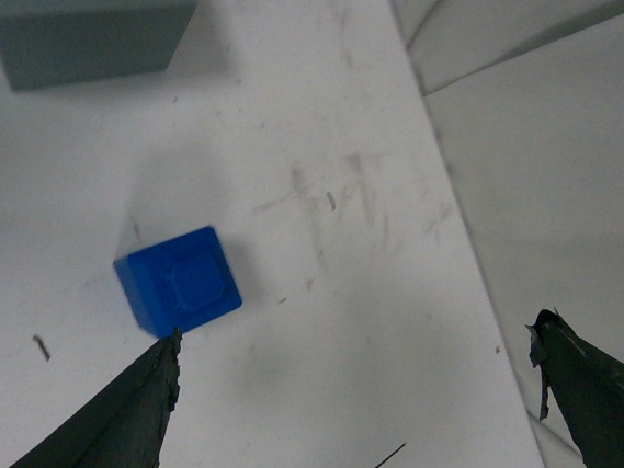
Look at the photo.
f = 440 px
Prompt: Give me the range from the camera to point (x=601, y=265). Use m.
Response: 0.306 metres

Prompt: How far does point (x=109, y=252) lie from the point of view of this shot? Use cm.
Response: 26.0 centimetres

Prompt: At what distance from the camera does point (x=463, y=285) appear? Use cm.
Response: 41.2 centimetres

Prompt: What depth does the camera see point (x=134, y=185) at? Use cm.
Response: 27.1 centimetres

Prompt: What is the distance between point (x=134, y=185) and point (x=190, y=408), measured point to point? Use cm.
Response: 14.5 centimetres

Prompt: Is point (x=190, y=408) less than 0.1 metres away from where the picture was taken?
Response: no

